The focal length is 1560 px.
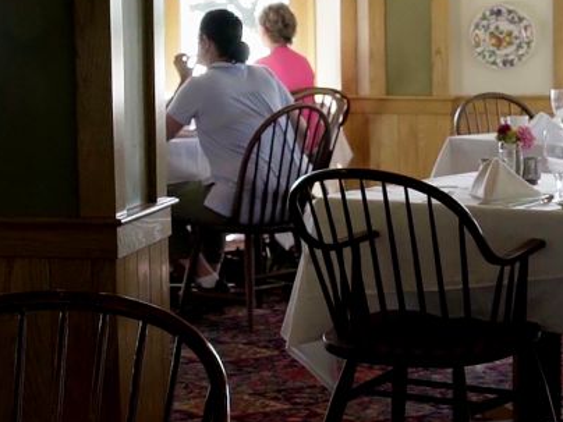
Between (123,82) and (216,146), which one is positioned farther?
(216,146)

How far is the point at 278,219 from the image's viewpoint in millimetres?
6355

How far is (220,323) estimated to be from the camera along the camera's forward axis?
644cm

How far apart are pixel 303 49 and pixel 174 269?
309 cm

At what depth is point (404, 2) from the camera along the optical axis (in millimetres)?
9522

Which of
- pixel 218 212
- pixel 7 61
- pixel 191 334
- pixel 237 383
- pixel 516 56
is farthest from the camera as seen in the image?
pixel 516 56

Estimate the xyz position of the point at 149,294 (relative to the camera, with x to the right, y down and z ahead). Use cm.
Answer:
(-33, 21, 392)

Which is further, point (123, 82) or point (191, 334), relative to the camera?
point (123, 82)

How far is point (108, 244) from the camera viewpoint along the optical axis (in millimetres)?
3658

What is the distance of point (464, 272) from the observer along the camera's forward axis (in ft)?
12.3

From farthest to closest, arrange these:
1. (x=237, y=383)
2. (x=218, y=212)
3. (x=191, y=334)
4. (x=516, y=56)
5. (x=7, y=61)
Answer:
(x=516, y=56) > (x=218, y=212) > (x=237, y=383) > (x=7, y=61) > (x=191, y=334)

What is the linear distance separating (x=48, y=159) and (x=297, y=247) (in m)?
3.22

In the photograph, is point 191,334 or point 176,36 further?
point 176,36

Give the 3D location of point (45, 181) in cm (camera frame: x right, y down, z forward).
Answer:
(-55, -7, 370)

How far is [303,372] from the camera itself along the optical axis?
547cm

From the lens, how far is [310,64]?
30.9 ft

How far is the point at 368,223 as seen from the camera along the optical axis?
4.08m

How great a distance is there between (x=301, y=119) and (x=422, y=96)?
259cm

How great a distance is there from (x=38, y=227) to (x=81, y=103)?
307 mm

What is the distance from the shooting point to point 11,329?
12.3 ft

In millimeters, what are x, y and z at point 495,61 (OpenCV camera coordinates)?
(1297, -906, 9411)

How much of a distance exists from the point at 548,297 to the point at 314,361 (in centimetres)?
69

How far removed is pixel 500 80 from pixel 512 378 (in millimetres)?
4711
